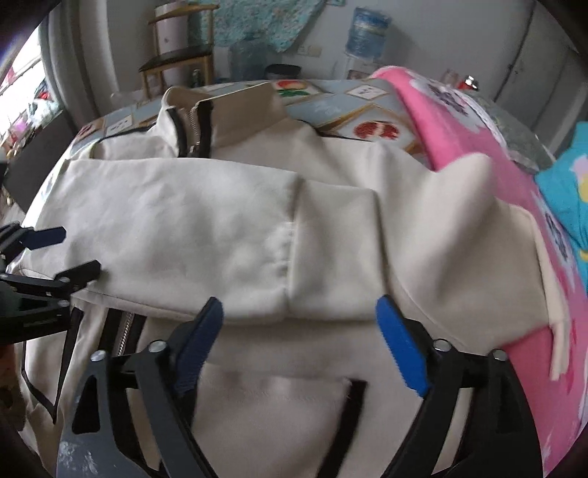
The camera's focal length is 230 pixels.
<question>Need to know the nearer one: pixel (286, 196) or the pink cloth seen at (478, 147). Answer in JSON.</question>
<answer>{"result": "pixel (286, 196)"}</answer>
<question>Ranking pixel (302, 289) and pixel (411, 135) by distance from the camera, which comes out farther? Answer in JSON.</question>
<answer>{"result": "pixel (411, 135)"}</answer>
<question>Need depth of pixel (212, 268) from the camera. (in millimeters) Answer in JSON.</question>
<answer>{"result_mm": 150}</answer>
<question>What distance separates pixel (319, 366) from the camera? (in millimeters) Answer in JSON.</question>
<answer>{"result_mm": 128}</answer>
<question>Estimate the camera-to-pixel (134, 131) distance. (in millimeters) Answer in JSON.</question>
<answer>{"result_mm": 243}</answer>
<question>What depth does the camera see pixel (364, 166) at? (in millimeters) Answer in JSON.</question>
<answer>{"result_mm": 199}</answer>
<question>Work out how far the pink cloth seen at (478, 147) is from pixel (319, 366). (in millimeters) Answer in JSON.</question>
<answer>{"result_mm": 419}</answer>
